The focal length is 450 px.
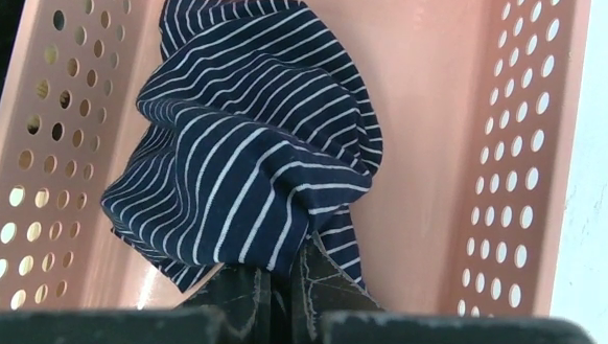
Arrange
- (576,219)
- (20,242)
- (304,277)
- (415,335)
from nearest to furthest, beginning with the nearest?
(415,335)
(304,277)
(20,242)
(576,219)

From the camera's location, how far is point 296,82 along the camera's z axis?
7.87 inches

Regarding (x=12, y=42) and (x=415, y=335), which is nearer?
(x=415, y=335)

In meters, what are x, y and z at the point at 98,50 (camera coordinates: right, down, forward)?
(-0.099, -0.059, 0.214)

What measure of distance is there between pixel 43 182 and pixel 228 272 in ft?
0.446

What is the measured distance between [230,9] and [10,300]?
0.166 meters

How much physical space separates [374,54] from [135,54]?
5.22 inches

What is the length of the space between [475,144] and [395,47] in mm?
68

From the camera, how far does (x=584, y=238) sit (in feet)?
0.789

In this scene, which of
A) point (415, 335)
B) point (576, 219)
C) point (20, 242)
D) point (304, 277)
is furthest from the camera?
point (576, 219)

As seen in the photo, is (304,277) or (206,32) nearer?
(304,277)

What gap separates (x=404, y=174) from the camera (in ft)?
0.797

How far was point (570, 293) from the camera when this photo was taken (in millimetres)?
238

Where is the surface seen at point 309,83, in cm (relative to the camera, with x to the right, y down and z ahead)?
(0.2, -3.9, 20.0)

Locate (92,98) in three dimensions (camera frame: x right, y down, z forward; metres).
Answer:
(-0.103, -0.036, 0.216)

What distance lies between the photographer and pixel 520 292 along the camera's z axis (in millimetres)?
168

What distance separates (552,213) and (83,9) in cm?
20.7

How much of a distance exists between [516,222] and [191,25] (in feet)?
0.589

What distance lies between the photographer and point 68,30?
18.9 centimetres

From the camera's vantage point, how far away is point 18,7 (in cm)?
20.6

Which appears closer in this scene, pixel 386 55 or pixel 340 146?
pixel 340 146

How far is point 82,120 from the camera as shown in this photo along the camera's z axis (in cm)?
21.0

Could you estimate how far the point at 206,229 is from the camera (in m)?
0.125
